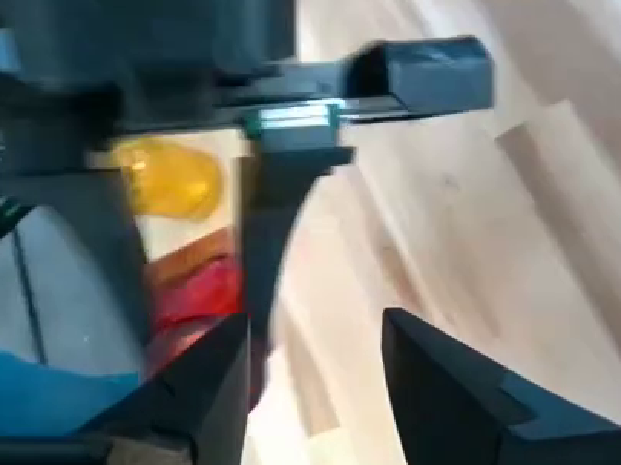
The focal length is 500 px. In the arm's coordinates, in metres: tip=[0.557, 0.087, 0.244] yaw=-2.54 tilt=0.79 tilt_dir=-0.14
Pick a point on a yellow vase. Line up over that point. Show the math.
Yellow vase: pixel (174, 174)
Going straight down, the gripper lands at: (526, 323)
Offset right in the picture ≈ -0.235 m
Offset up in the picture ≈ 0.117 m
Picture right, in the arm's axes = (cos(yaw), sin(yaw)) = (cos(-2.54), sin(-2.54)) = (-0.824, -0.566)
Picture up, in the arm's axes = (-sin(yaw), cos(yaw)) = (0.566, -0.824)
Move = offset right * picture right + offset up * picture up = -0.235 * (-0.824, -0.566) + 0.117 * (0.566, -0.824) = (0.260, 0.037) m
Goal = tip + move = (0.557, 0.087) + (0.260, 0.037) = (0.817, 0.124) m
Length of the move = sqrt(0.260^2 + 0.037^2) = 0.263 m
Lined up before moving (within 0.02 m)? 0.263 >= 0.02, so no
